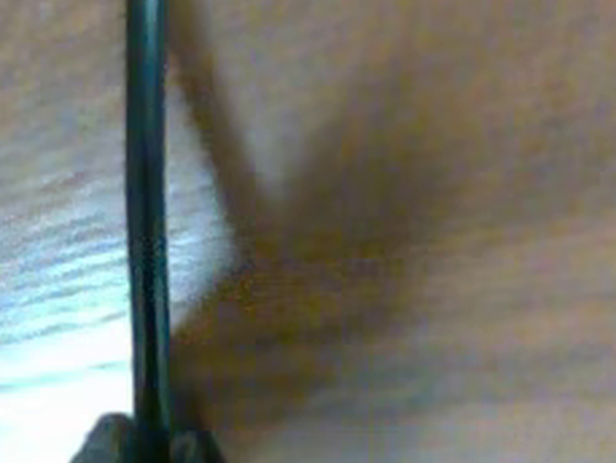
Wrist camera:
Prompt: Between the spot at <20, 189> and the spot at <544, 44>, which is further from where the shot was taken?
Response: the spot at <20, 189>

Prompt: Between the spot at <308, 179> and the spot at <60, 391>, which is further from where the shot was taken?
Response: the spot at <60, 391>

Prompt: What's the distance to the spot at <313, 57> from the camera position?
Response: around 7.3 cm

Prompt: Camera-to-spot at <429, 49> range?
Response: around 7.0 cm

